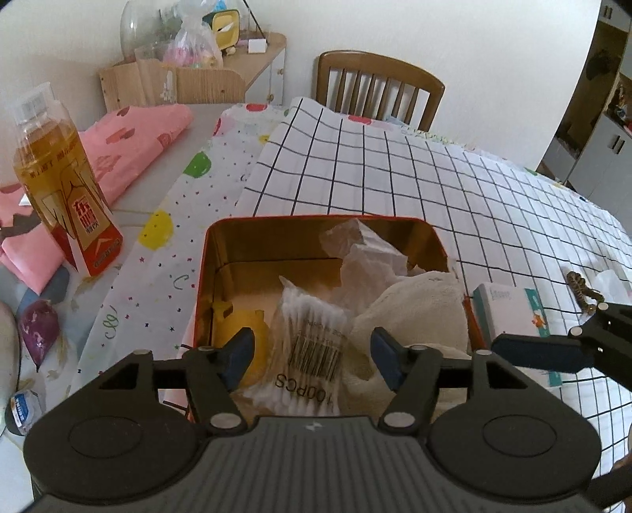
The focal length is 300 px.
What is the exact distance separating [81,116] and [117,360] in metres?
0.559

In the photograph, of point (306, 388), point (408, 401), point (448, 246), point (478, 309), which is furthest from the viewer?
point (448, 246)

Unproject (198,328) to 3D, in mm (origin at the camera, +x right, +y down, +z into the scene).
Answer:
(-67, 38, 161)

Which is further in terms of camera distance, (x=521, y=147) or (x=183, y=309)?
(x=521, y=147)

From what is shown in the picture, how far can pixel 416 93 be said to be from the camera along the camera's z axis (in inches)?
34.65

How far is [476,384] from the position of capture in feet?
0.221

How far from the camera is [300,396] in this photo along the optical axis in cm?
15.2

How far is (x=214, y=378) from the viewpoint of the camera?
3.11 inches

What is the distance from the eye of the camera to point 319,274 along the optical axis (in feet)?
0.865

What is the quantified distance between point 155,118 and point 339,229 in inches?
14.62

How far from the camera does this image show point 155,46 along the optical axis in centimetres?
41.4

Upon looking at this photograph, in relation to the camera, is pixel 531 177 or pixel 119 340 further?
pixel 531 177

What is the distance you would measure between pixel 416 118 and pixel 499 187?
68.8 cm

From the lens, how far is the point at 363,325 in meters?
0.160

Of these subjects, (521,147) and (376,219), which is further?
(521,147)

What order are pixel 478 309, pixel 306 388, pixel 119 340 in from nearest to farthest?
1. pixel 306 388
2. pixel 119 340
3. pixel 478 309

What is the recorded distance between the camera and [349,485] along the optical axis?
0.040 m

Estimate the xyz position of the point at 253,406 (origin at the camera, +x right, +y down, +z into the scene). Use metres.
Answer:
(-0.034, 0.081, 0.150)

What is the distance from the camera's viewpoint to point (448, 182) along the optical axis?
393 mm

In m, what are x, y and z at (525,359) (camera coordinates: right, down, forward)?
(0.118, 0.054, 0.128)

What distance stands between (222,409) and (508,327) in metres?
0.259

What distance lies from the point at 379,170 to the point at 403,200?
0.206 ft

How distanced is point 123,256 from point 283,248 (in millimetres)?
168
